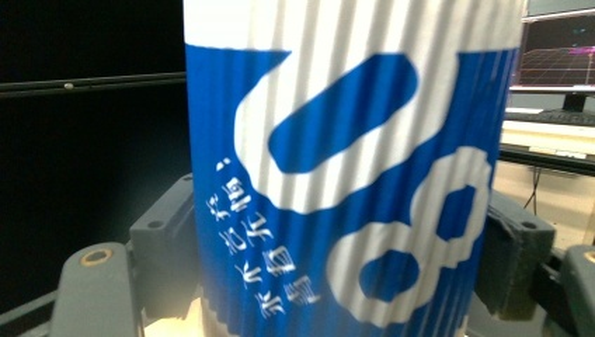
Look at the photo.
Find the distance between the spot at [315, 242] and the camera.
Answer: 2.0 inches
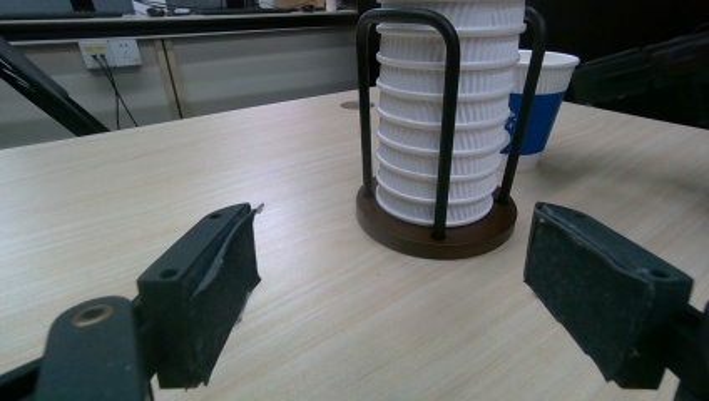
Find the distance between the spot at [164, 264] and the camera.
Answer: 2.7 inches
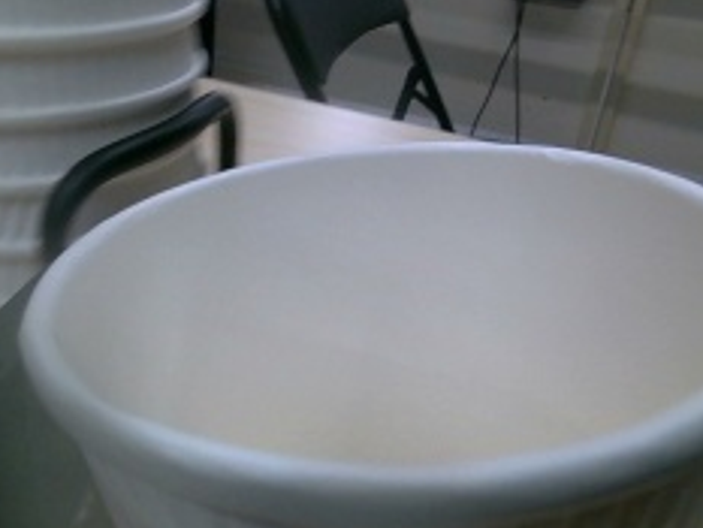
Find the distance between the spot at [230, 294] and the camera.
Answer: 3.5 inches
